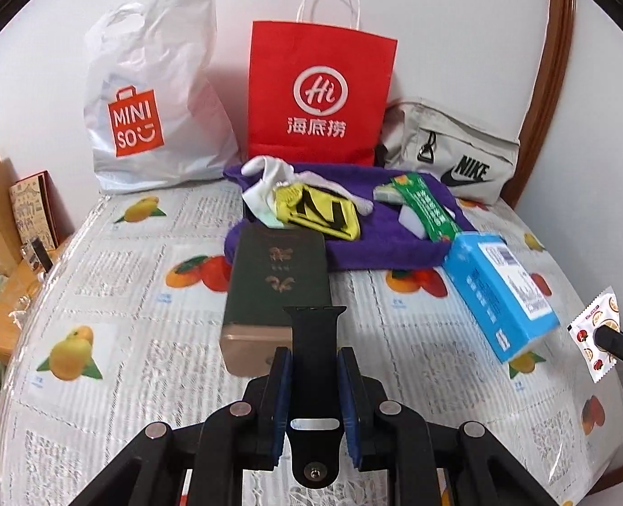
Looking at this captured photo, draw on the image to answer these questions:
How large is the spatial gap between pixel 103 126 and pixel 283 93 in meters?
0.288

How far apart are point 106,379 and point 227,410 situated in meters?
0.195

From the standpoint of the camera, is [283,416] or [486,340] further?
[486,340]

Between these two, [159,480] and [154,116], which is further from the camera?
[154,116]

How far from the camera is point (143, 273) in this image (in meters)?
0.273

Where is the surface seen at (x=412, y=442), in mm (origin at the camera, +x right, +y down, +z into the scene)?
(27, 49, 58)

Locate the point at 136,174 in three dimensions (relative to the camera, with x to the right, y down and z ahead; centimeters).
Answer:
(-27.5, -13.3, 36.5)

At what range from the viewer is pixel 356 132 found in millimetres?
447

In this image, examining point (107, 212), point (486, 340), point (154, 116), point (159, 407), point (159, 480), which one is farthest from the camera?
point (107, 212)

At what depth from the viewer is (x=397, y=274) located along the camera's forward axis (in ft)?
1.050

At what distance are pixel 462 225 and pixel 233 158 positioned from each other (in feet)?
1.283

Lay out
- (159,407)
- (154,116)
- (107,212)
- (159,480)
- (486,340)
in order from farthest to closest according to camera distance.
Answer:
(107,212)
(154,116)
(486,340)
(159,407)
(159,480)

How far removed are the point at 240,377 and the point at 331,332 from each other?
0.119 meters

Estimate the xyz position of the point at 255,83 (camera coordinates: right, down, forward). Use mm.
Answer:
(-88, -273, 377)

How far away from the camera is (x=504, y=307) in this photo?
237mm

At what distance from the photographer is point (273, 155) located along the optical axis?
0.467 metres

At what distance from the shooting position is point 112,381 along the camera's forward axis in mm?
175

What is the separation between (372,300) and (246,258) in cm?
14.2

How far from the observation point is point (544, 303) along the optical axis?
0.238 meters

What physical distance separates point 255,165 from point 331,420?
330 millimetres

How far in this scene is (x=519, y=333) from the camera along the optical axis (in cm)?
21.3

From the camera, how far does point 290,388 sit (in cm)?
10.2

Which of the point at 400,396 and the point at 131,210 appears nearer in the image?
the point at 400,396
